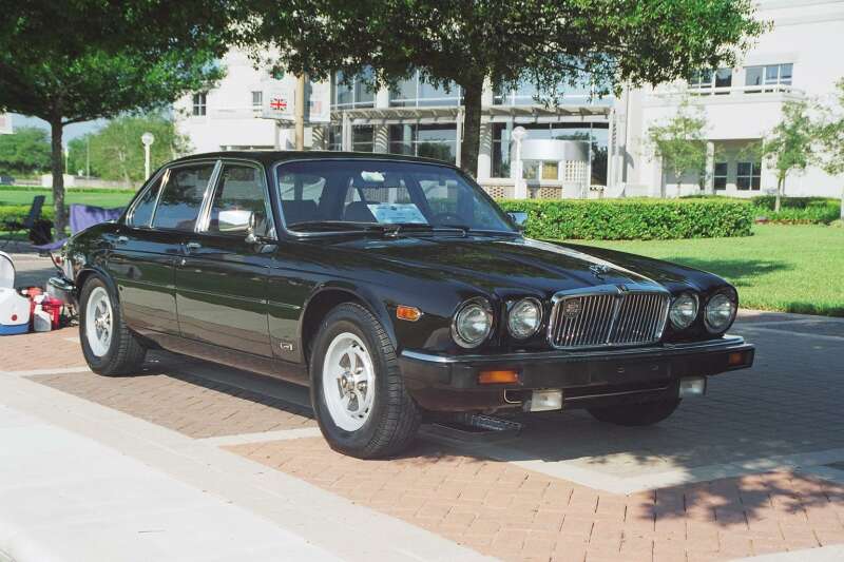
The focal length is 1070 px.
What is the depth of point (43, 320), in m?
10.90
